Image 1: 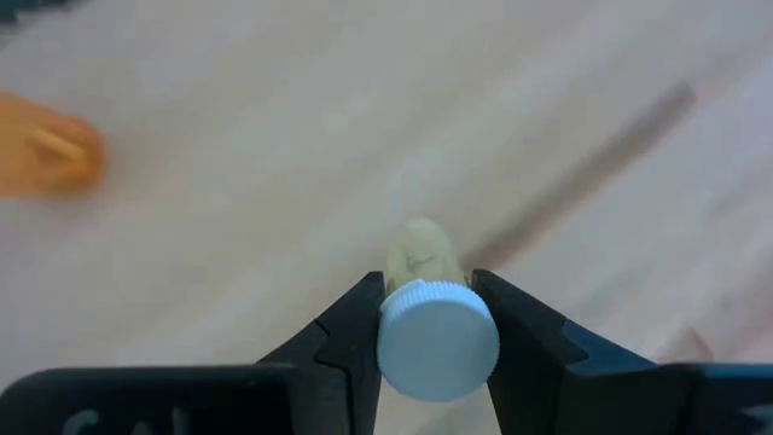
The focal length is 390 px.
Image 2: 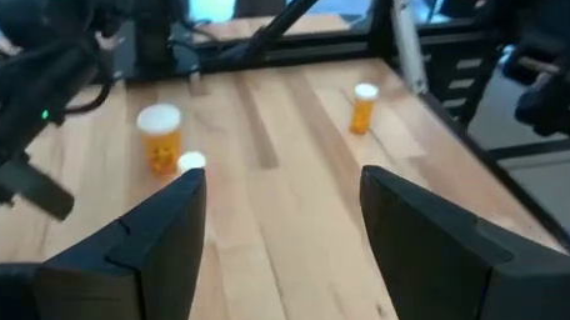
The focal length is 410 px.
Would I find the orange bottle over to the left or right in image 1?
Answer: left
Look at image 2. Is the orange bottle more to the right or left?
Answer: left
